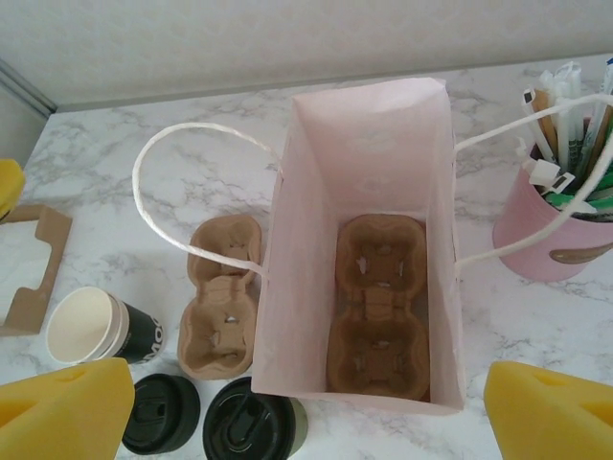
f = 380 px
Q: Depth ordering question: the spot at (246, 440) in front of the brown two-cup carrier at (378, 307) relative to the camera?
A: Yes
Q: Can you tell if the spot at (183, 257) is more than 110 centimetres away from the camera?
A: No
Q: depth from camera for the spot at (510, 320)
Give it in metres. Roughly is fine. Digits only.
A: 0.42
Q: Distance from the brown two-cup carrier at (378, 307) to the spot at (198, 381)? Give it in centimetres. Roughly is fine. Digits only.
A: 26
